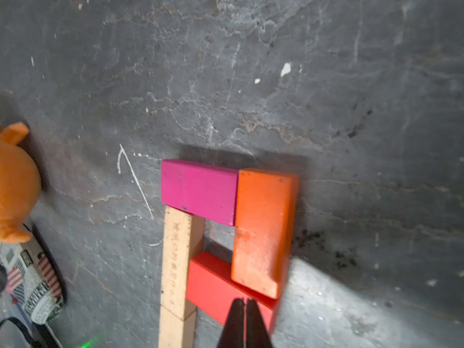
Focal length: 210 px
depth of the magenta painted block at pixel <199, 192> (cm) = 12.5
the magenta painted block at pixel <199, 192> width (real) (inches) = 1.2
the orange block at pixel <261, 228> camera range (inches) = 4.2
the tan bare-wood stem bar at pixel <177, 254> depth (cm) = 14.3
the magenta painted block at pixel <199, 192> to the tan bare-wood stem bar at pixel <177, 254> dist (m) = 0.047
